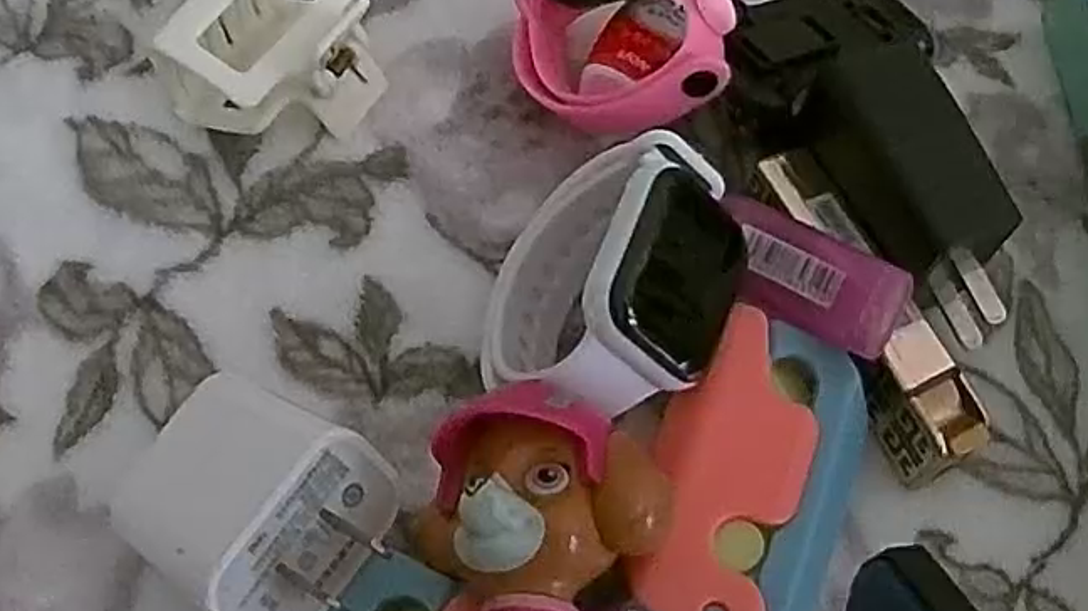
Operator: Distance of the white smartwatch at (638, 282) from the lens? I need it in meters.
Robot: 0.188
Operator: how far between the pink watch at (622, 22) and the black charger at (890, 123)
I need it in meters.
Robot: 0.076
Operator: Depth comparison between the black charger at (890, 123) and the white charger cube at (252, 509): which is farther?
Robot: black charger
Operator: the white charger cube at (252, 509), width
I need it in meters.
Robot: 0.048
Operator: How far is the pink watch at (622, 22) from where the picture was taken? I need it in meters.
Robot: 0.255
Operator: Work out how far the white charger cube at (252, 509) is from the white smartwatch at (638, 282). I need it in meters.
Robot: 0.081
